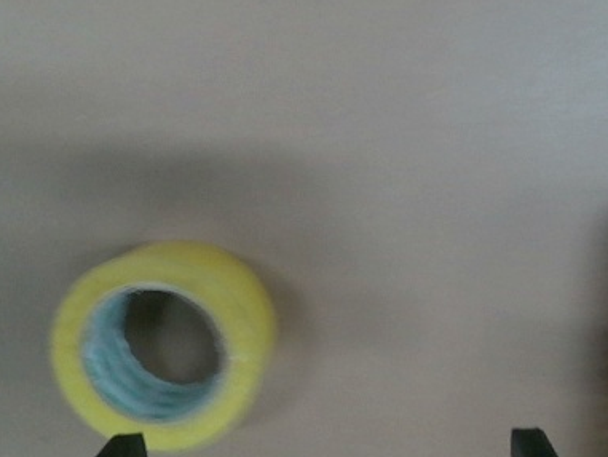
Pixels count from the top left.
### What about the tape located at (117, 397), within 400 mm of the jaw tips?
Yes.

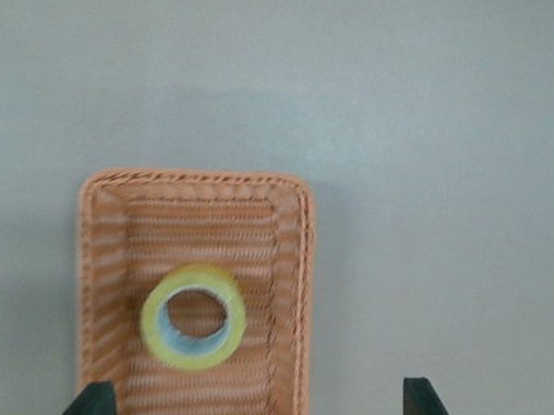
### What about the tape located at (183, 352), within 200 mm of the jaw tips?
No.

